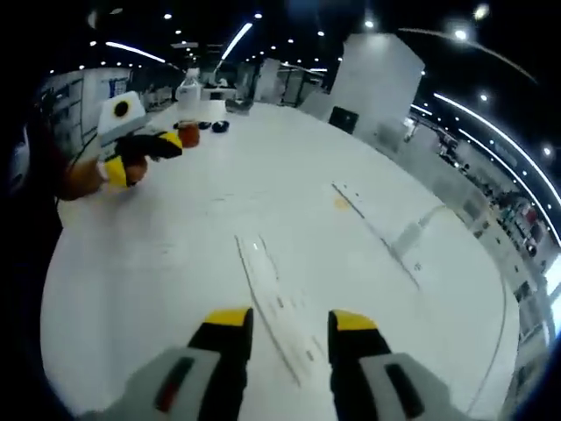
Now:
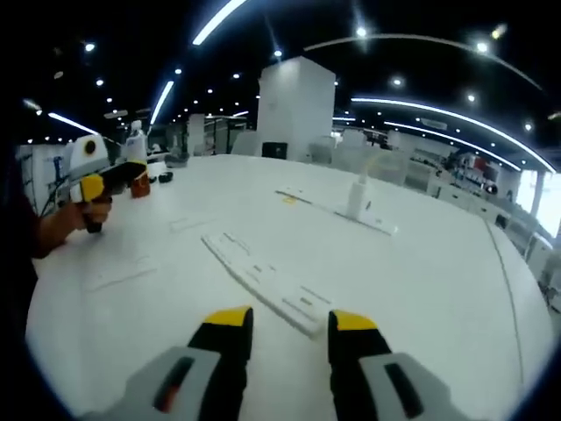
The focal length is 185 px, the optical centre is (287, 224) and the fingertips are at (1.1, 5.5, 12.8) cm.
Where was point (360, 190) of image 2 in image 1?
[416, 233]
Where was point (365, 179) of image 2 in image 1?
[425, 223]
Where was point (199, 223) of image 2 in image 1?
[239, 208]
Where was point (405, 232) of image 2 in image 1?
[436, 288]
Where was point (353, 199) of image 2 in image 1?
[405, 238]
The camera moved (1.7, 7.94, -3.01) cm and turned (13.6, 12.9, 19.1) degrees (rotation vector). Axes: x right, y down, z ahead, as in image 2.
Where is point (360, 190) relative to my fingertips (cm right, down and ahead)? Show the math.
In image 1: (416, 233)
Lens distortion: large, but it mostly cancels out here
With the camera's turn undone = (416, 233) rotated by (-13.6, -12.9, -19.1) degrees = (367, 241)
Parallax in y = 241 - 190 = 51 px
Pixels from centre = 241 - 224 = 17 px
Depth = (focal length * move down - pixels from centre * move ahead) / parallax = (185 * 7.94 - 17 * (-3.01)) / 51 = (1468.9 - (-51.17)) / 51 = 1520.07 / 51 = 29.8 cm
Right of the camera ~ 12.6 cm
Down from the camera ~ -5.7 cm
Offset = (right, down, depth) - fingertips = (12.6, -5.7, 29.8) - (1.1, 5.5, 12.8) = (11.5, -11.2, 17.0) cm
Is that point where the fingertips would close? no
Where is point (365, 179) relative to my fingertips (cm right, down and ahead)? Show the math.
In image 1: (425, 223)
Lens distortion: large, but it mostly cancels out here
With the camera's turn undone = (425, 223) rotated by (-13.6, -12.9, -19.1) degrees = (369, 231)
Parallax in y = 231 - 179 = 52 px
Pixels from centre = 231 - 224 = 7 px
Depth = (focal length * move down - pixels from centre * move ahead) / parallax = (185 * 7.94 - 7 * (-3.01)) / 52 = (1468.9 - (-21.07)) / 52 = 1489.97 / 52 = 28.7 cm
Right of the camera ~ 13.1 cm
Down from the camera ~ -7.6 cm
Offset = (right, down, depth) - fingertips = (13.1, -7.6, 28.7) - (1.1, 5.5, 12.8) = (12.0, -13.1, 15.9) cm
Is that point where the fingertips would close? no
